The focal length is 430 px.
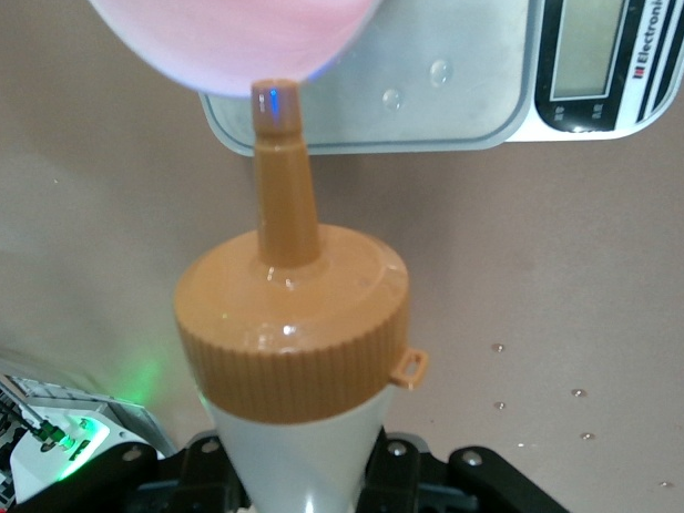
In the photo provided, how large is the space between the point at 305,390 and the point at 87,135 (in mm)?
282

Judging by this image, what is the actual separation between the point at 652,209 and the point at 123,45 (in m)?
0.29

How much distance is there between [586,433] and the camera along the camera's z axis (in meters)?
0.33

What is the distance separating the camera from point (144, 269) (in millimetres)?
355

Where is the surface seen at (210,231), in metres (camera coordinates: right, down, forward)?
(-0.094, -0.018, 0.308)

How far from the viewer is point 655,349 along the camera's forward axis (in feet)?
0.87

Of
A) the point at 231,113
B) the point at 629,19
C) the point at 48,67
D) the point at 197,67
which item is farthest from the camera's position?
the point at 48,67

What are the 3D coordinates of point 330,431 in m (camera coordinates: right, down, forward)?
(-0.002, 0.035, 0.086)

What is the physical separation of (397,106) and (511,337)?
18.7 centimetres

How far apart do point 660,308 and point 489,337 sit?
10.1 cm

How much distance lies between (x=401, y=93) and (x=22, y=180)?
12.13 inches

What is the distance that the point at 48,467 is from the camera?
51.9cm

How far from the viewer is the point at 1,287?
1.434ft

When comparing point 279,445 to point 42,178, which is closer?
point 279,445

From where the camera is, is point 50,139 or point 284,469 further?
point 50,139

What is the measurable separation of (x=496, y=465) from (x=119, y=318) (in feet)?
1.30

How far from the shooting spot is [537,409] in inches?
12.98

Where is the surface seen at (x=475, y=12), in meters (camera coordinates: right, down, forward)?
(0.048, -0.088, 0.153)

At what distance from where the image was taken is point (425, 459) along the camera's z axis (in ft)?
0.39

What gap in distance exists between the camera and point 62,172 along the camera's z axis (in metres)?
0.31

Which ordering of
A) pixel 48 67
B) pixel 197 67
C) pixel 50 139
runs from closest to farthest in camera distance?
pixel 197 67, pixel 48 67, pixel 50 139

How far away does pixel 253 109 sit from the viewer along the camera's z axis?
0.08m
